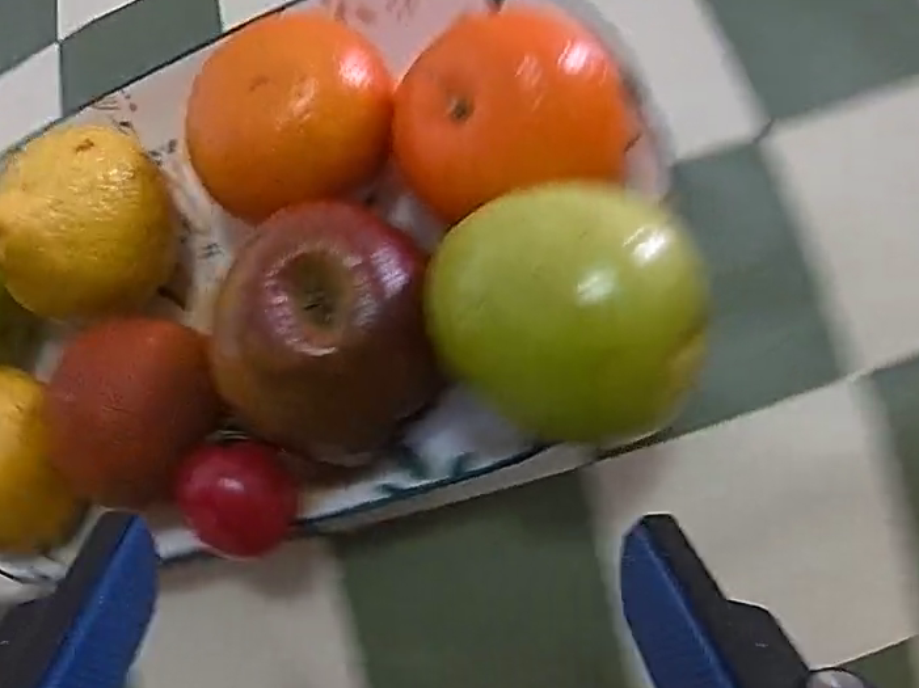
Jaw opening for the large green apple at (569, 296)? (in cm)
Something like 5.9 centimeters.

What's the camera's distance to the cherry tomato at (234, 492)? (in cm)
I'd say 19.2 centimeters.

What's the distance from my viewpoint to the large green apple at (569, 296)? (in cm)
Somewhere near 15.1 centimeters.

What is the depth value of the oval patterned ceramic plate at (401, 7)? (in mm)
I'd say 243 millimeters.

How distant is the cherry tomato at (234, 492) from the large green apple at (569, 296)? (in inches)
Around 3.7 inches, point to point.

